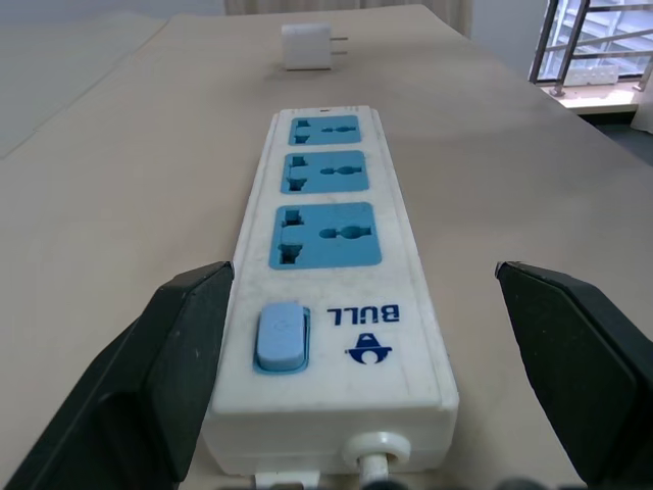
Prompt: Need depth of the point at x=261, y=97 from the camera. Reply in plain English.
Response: In camera coordinates, the point at x=261, y=97 has a depth of 12.9 in.

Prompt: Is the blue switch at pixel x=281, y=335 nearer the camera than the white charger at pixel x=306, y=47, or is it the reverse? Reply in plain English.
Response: Between the blue switch at pixel x=281, y=335 and the white charger at pixel x=306, y=47, the one closer to the camera is the blue switch.

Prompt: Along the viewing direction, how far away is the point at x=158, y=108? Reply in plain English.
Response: In camera coordinates, the point at x=158, y=108 has a depth of 12.5 in.

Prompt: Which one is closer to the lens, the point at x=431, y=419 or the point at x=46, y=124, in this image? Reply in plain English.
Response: Between the point at x=431, y=419 and the point at x=46, y=124, the lens is nearest to the point at x=431, y=419.

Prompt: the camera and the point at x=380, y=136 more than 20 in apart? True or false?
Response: false

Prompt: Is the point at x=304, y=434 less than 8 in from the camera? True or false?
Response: true

